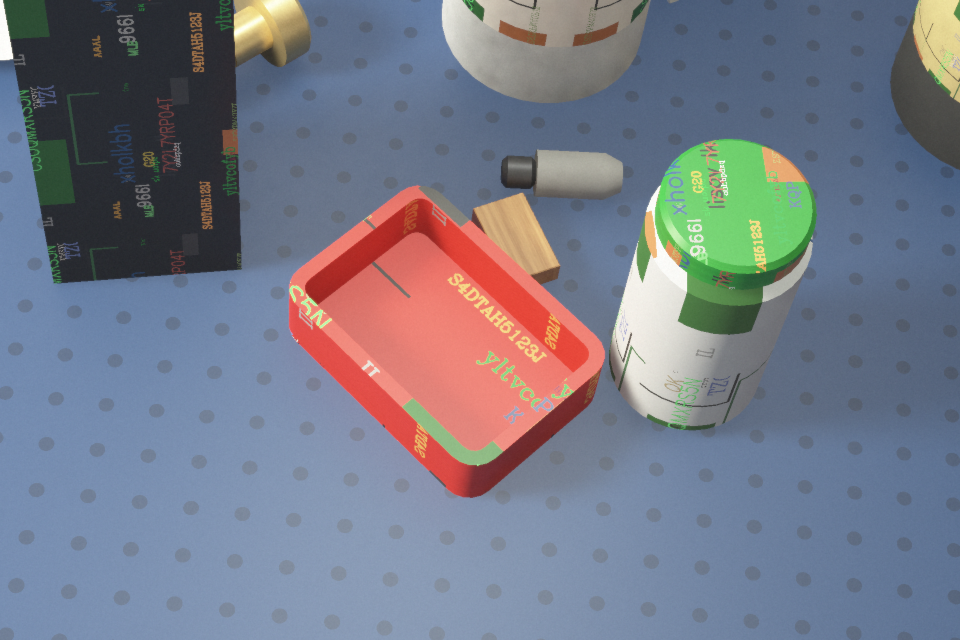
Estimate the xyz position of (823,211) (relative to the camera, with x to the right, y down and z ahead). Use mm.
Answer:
(144, -46, 913)

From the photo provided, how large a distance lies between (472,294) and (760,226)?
157mm

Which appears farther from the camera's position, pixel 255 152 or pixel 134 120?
pixel 255 152

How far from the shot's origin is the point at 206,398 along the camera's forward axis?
0.847 meters

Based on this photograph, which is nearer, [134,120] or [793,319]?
[134,120]

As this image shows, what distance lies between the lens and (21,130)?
901 millimetres

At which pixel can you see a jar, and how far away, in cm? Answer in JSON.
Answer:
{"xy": [711, 283], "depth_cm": 75.9}

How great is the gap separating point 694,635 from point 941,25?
0.882 feet

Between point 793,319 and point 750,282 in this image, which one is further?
point 793,319

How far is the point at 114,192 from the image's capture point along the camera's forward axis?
814mm

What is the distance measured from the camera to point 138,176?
0.807 metres

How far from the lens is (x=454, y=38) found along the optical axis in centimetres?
92.8

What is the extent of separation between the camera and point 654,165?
917 mm

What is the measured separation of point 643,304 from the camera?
797mm

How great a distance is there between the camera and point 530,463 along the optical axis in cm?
84.4

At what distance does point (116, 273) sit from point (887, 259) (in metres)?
0.316

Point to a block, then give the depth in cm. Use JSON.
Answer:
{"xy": [518, 236], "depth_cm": 88.1}

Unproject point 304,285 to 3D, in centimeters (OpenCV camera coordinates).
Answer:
(-6.8, -1.3, 84.2)

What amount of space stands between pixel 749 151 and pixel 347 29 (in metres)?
0.235
